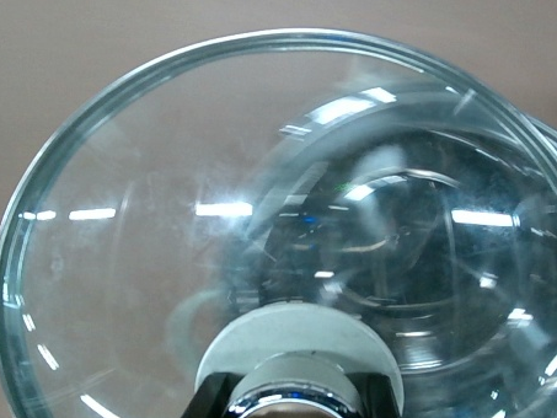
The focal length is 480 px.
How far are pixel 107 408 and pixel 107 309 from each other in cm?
4.6

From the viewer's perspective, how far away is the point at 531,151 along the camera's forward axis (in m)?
0.176

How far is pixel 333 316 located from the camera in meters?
0.162

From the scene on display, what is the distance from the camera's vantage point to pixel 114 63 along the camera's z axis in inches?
15.12

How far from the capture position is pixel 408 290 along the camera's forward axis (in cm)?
22.3

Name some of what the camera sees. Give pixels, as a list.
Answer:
- lid [137, 240]

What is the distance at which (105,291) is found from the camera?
0.752 feet

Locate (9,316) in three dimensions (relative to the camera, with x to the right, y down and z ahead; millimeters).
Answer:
(-112, 45, 209)

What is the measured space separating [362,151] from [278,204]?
4.6 cm

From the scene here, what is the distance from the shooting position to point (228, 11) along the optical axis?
1.188 feet

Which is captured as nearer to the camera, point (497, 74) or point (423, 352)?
point (423, 352)

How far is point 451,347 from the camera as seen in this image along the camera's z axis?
21.2 cm

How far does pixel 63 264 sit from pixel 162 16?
0.227 m

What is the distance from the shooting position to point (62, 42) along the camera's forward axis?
1.268 ft

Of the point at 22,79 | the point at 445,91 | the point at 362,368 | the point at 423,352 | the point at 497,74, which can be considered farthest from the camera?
the point at 22,79

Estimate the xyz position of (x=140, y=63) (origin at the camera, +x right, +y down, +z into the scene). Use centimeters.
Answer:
(-10.5, -11.2, 38.1)

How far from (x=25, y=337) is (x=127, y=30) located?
9.88 inches

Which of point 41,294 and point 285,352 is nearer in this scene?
point 285,352
